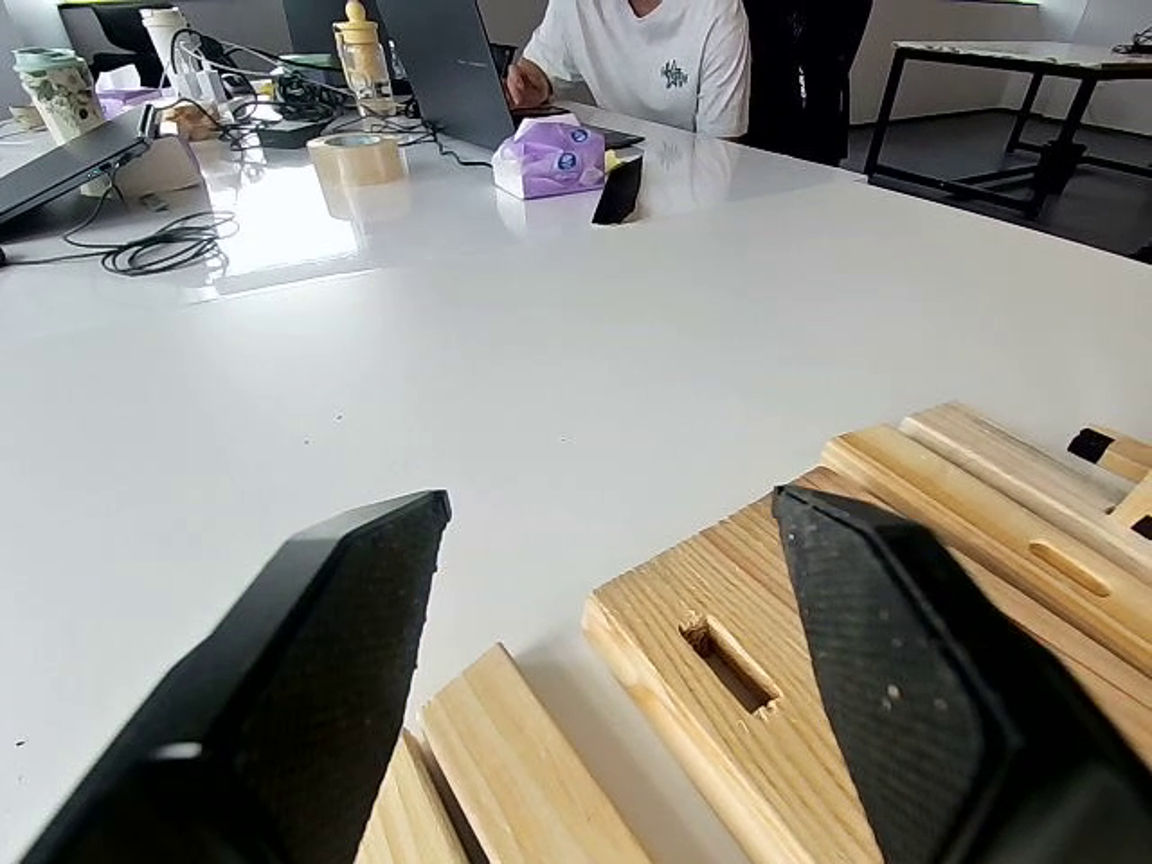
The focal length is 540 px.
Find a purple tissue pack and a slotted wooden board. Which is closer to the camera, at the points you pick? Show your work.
Purple tissue pack: at (553, 157), depth ≈ 65.1 cm
Slotted wooden board: at (769, 769), depth ≈ 15.8 cm
Compare the depths: 15.8 < 65.1
Closer: slotted wooden board
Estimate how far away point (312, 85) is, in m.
1.02
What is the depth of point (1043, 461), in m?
0.27
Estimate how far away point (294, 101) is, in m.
1.00
